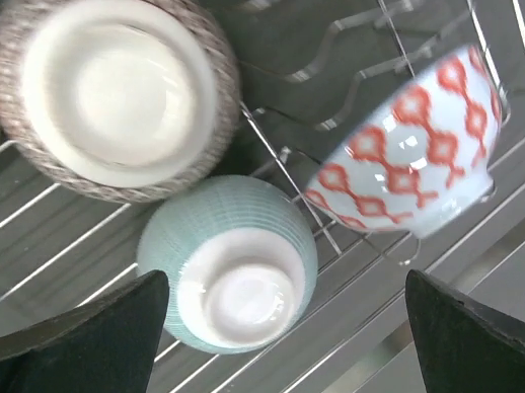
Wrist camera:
(1) Because of the pink floral bowl at (409,171), which side of the frame is the risky lane, left or right?
Solution: right
(2) Right or left: which direction should I push the pink floral bowl at (409,171) to close its gap with the photo's centre line?
Solution: left
